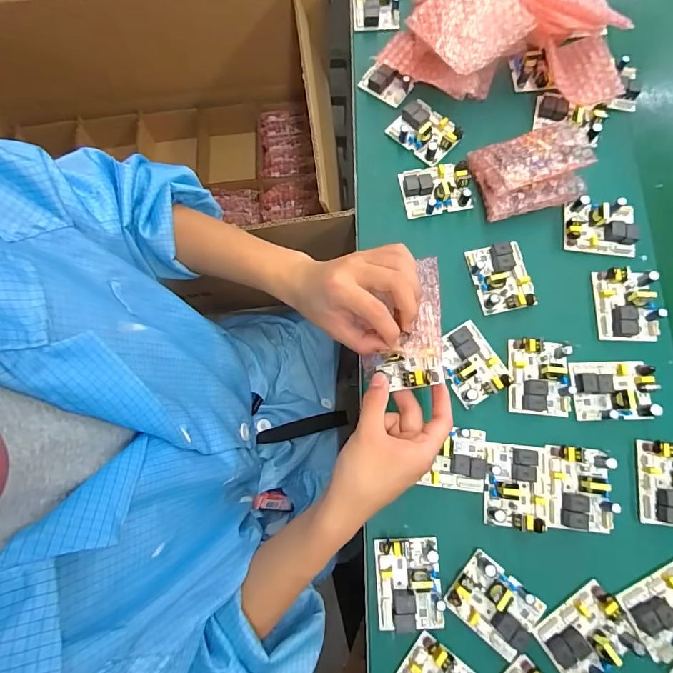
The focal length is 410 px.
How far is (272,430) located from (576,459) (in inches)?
14.55

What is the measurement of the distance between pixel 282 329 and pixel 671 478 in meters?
0.525

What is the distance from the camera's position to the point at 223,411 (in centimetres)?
41.3

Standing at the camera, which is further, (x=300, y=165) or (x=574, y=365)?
(x=300, y=165)

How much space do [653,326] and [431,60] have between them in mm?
419

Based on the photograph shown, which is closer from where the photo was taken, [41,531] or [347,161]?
[41,531]

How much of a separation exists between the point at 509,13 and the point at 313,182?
0.382 metres

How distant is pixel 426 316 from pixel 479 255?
0.158 meters

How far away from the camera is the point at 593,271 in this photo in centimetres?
48.0

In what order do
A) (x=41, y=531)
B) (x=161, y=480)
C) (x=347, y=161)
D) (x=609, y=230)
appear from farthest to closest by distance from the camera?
1. (x=347, y=161)
2. (x=609, y=230)
3. (x=161, y=480)
4. (x=41, y=531)

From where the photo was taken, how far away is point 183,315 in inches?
15.80

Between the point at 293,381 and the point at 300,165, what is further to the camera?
the point at 300,165

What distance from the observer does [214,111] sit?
0.815 metres

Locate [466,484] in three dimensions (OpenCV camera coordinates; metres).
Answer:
(0.135, 0.153, 0.422)

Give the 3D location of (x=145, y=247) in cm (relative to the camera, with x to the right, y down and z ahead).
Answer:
(-19.2, -8.9, 40.8)

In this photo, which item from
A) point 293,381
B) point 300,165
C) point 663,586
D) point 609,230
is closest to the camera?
point 663,586

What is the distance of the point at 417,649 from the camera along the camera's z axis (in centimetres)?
38.9

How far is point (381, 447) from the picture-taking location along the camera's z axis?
1.098ft

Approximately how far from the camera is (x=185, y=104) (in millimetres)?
795

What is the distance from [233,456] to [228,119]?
72.0 centimetres

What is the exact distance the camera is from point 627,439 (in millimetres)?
433

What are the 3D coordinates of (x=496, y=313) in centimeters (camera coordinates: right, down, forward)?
(18.7, -2.6, 47.5)

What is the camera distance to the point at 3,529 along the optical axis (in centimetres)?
20.3
